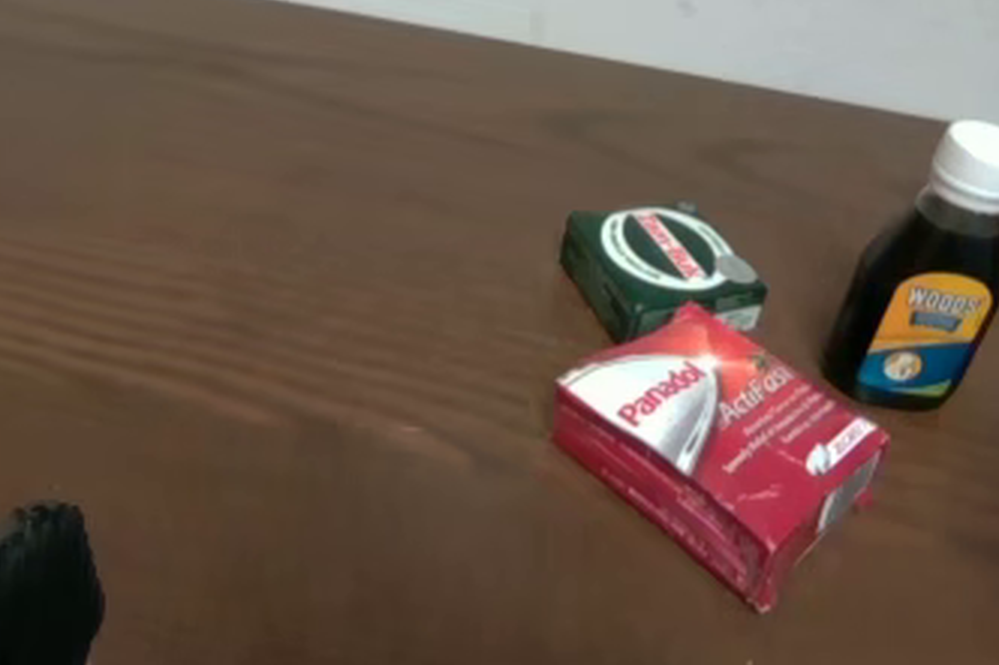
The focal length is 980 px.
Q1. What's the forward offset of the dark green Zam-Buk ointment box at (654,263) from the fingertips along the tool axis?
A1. 267 mm.

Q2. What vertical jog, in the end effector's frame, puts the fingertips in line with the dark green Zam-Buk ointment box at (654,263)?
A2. 121 mm down.

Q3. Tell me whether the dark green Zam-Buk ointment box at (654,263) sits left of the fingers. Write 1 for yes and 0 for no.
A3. 0

